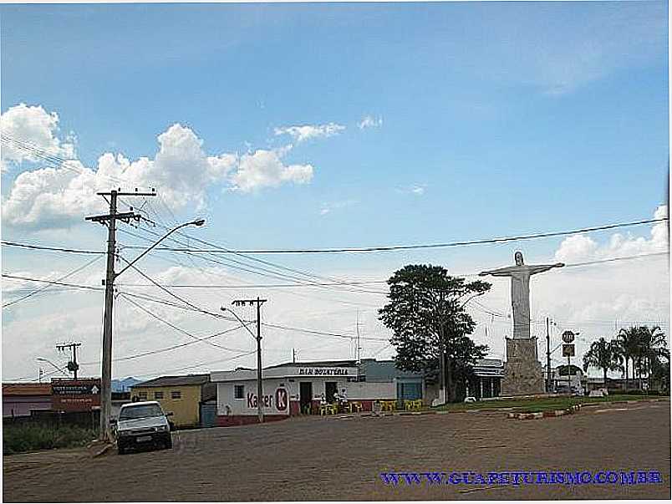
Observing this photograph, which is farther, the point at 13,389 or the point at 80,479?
the point at 13,389

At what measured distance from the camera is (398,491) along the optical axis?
13.7 meters

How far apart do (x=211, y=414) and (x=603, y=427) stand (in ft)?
101

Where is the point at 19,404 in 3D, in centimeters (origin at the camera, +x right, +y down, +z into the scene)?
(-1513, 731, 4656)

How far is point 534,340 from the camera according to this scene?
136 ft

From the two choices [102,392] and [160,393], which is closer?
[102,392]

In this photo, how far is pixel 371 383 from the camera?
5422cm

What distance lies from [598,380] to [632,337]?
1132 cm

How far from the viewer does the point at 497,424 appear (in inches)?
1026

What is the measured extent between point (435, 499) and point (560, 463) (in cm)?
358

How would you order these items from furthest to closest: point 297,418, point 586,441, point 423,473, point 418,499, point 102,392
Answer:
point 297,418, point 102,392, point 586,441, point 423,473, point 418,499

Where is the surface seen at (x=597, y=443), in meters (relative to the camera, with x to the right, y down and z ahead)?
(5.04, 3.69, 18.78)

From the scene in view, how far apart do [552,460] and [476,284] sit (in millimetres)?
32121

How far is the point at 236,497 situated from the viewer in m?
13.5

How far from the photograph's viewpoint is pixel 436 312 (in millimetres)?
49344

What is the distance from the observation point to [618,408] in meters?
32.8

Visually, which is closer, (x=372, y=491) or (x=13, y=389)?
(x=372, y=491)

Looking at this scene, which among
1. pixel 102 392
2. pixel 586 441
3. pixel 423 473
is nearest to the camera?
pixel 423 473

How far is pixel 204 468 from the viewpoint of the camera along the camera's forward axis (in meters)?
17.5

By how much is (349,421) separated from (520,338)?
10083mm

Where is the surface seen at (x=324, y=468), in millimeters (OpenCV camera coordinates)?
(-190, 3651, 16422)

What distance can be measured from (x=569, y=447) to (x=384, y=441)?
5.40 metres

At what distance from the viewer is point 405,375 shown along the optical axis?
53.7m
